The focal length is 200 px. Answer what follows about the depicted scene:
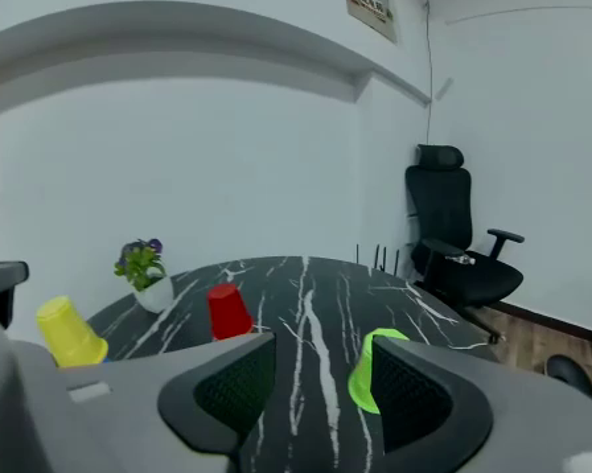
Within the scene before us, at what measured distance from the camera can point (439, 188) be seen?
40.46 inches

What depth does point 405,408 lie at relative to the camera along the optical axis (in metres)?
0.059

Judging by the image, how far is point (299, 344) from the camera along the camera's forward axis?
0.279 m

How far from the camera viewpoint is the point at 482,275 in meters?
0.766

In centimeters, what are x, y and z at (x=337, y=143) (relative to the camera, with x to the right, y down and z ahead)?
(18.8, -43.9, 86.8)

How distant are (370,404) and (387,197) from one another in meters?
1.009

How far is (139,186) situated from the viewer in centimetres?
50.3

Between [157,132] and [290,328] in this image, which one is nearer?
[290,328]

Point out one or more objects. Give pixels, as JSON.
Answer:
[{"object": "light green cup", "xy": [366, 370]}]

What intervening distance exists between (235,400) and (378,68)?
1146 millimetres

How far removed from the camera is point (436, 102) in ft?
3.328

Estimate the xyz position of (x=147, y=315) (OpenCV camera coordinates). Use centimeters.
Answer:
(-32.9, 16.8, 37.3)

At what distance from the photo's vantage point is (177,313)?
0.378 m

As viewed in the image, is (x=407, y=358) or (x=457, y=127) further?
(x=457, y=127)

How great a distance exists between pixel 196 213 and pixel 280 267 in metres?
0.325

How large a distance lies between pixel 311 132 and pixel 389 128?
44.8 centimetres

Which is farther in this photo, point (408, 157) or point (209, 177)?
point (408, 157)

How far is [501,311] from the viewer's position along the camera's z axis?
32.87 inches
